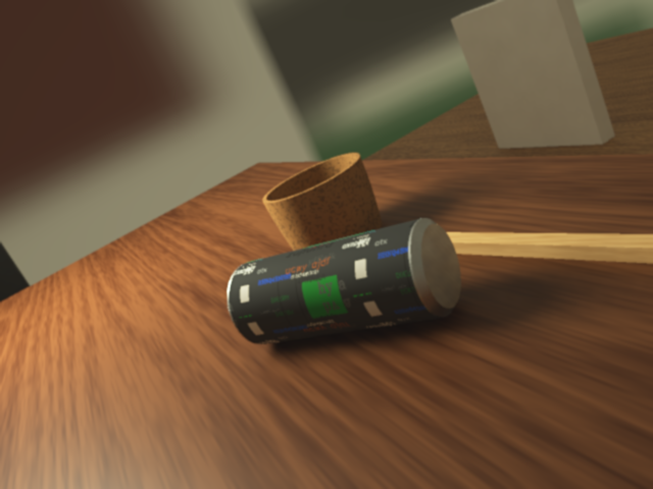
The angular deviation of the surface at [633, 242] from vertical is 88°.
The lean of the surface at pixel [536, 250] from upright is 2°.
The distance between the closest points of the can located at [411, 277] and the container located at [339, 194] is 3.1 in.
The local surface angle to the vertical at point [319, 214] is 5°.
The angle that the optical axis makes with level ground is 17°.
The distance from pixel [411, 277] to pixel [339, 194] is 7.1 in.
